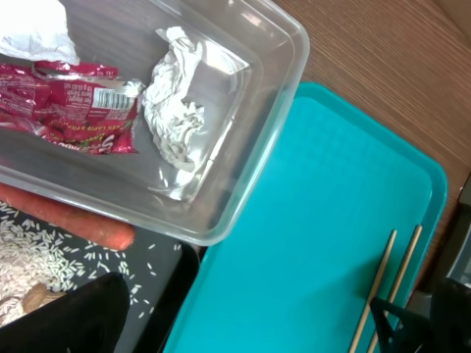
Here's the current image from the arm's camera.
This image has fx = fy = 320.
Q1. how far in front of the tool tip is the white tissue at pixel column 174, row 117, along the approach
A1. roughly 20.7 centimetres

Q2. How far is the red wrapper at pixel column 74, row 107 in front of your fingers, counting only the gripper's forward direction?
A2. roughly 18.5 centimetres

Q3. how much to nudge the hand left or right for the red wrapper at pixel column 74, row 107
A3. 16.8 centimetres to the left

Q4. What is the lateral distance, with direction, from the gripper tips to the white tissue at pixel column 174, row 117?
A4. 9.4 centimetres to the left

